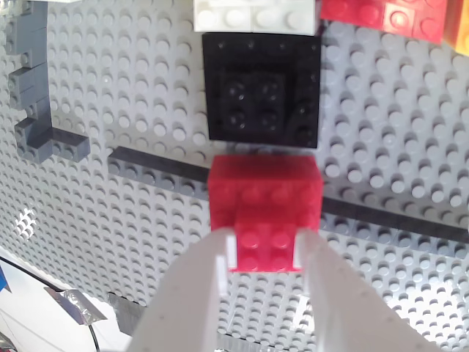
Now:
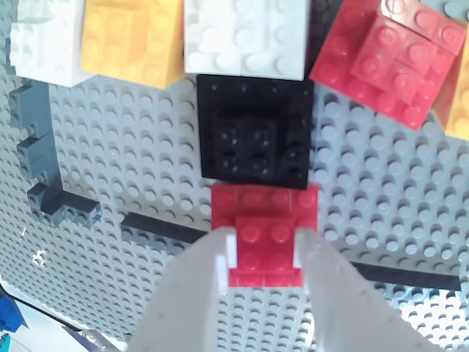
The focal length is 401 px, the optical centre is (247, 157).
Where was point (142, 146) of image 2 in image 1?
[137, 71]
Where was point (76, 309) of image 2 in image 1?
[58, 266]
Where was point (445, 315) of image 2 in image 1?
[451, 276]
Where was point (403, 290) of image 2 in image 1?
[409, 238]
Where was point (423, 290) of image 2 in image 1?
[430, 238]
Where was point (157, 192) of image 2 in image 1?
[149, 121]
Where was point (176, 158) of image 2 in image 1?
[171, 83]
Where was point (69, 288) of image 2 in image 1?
[52, 241]
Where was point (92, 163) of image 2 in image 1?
[84, 93]
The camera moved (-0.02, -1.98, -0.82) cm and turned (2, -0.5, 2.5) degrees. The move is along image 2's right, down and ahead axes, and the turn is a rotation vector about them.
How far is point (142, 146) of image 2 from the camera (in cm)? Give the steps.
In image 1: (137, 71)
Lens distortion: too large to triangulate
Depth ≈ 14.1 cm
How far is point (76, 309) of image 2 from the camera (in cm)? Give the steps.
In image 1: (58, 266)
Lens distortion: too large to triangulate
Depth ≈ 21.9 cm
